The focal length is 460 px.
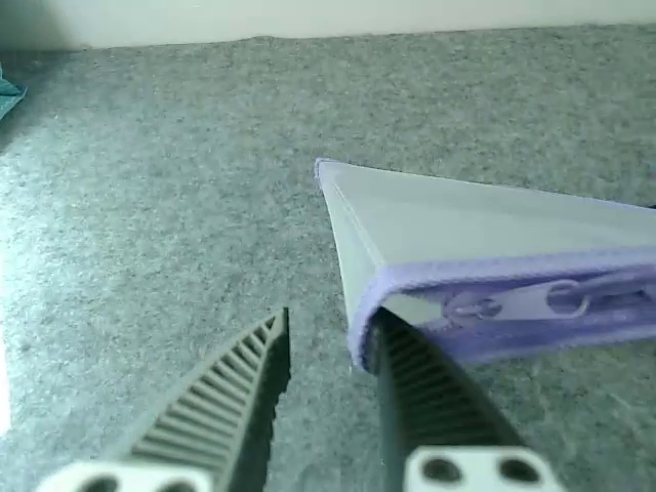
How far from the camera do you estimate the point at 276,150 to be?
37.4 centimetres

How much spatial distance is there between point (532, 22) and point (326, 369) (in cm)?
40.0

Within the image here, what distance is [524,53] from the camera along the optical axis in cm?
42.8

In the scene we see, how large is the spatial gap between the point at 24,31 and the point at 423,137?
0.428 metres

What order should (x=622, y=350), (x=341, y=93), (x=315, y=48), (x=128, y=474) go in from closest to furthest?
(x=128, y=474) < (x=622, y=350) < (x=341, y=93) < (x=315, y=48)

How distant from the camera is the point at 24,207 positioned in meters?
0.354

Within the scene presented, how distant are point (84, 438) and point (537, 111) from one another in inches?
15.38

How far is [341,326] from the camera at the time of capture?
0.276 metres

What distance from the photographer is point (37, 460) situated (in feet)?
0.791

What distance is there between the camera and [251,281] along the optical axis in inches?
11.78

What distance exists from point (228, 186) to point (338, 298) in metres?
0.132

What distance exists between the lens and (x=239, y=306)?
0.288 metres

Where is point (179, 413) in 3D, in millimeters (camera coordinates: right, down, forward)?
(-28, 33, 90)

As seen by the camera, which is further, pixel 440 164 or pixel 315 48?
pixel 315 48

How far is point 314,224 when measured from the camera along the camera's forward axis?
324mm

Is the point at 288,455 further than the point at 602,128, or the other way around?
the point at 602,128

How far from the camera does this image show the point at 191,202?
0.346 meters

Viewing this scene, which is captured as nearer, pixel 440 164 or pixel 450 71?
pixel 440 164

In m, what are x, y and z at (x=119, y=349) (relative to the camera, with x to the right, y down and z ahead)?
(-0.124, 0.061, 0.278)

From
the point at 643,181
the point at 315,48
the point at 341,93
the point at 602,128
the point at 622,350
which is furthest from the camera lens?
the point at 315,48

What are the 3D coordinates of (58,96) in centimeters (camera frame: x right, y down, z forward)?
(-25.3, -14.1, 43.9)

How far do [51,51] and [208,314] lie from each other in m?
0.388

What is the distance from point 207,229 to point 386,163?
14.3 centimetres
